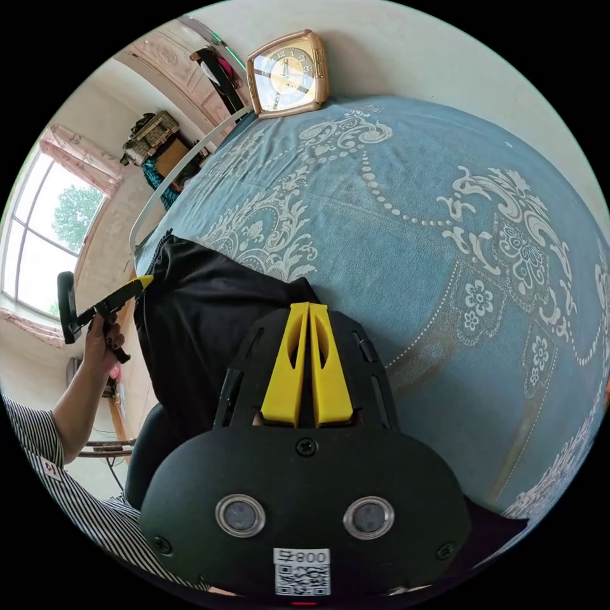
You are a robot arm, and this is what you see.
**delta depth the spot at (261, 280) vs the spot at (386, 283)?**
4.3 cm

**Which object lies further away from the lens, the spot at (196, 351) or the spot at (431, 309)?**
The spot at (196, 351)

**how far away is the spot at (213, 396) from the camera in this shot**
21.6 cm

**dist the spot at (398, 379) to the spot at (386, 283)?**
10.5 cm

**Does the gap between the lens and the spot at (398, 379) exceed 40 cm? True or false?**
False

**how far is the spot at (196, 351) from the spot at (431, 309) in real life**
32.5 cm

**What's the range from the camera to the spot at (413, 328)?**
16.6 cm

